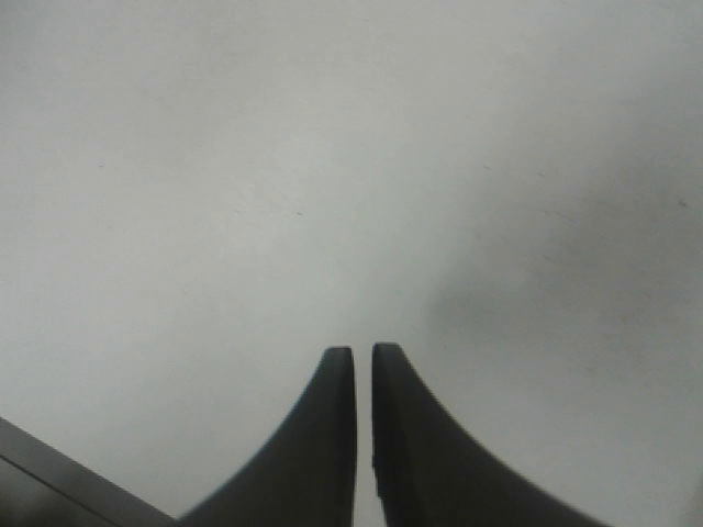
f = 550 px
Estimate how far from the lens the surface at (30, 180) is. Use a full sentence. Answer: Seen from the camera, the surface at (30, 180) lies at a depth of 8.9 in.
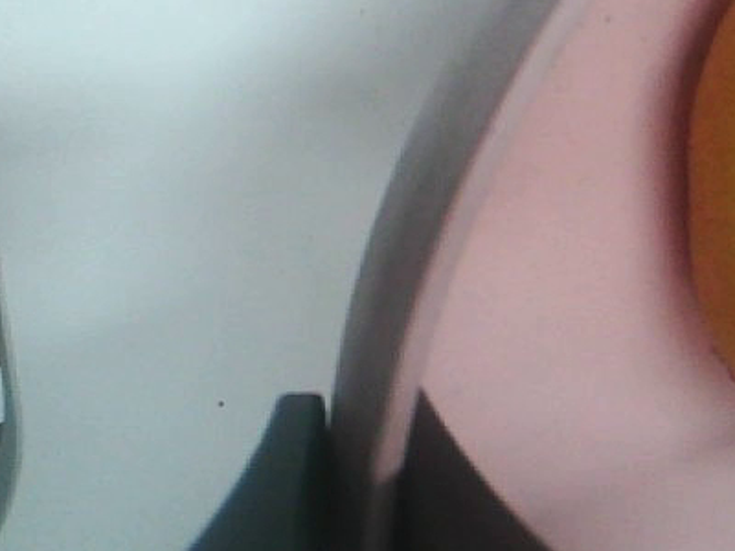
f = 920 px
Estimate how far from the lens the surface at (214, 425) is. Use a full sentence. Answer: Seen from the camera, the surface at (214, 425) lies at a depth of 8.6 in.
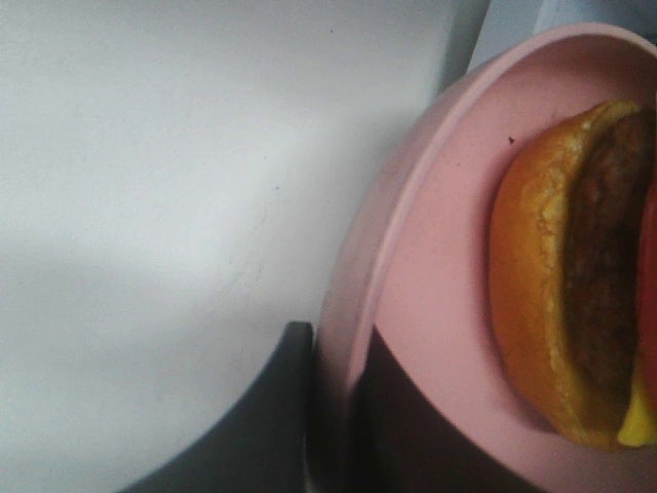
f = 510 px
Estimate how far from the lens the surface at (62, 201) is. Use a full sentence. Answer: Seen from the camera, the surface at (62, 201) lies at a depth of 6.0 in.
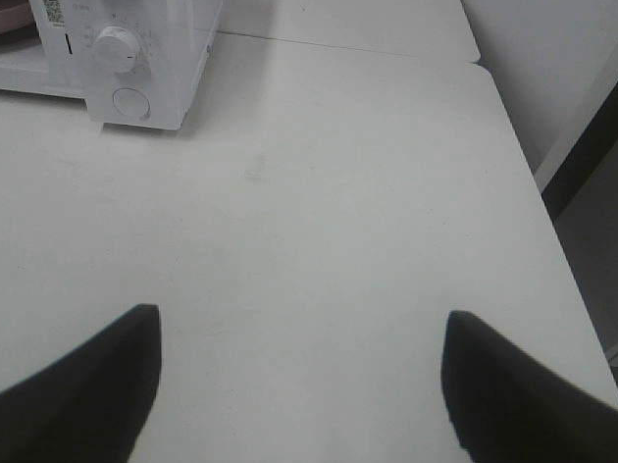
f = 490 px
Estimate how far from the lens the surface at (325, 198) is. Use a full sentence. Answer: Seen from the camera, the surface at (325, 198) lies at a depth of 18.9 in.
